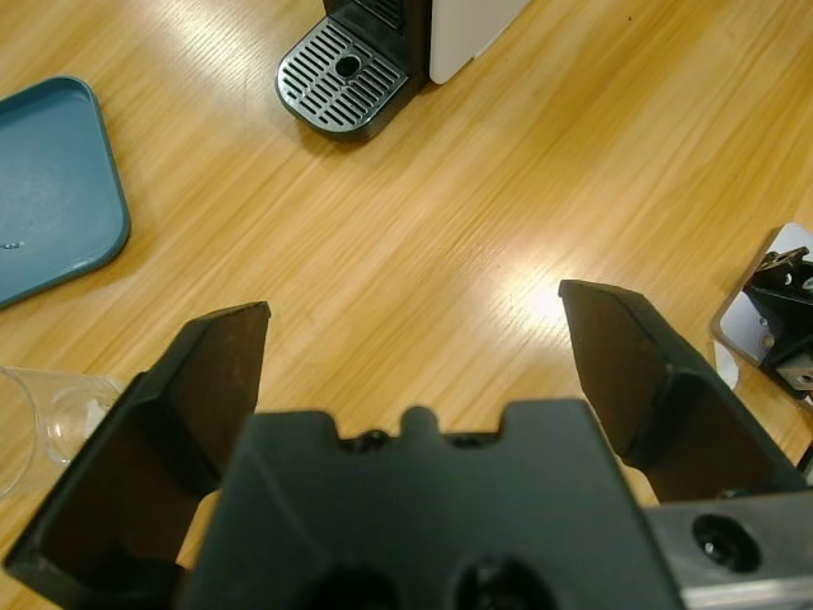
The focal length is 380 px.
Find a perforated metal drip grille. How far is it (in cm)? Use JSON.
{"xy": [337, 81], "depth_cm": 27.7}
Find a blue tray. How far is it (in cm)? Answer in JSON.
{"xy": [64, 209], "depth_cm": 28.6}
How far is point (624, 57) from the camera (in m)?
0.31
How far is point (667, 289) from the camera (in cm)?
28.2
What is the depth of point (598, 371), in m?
0.10
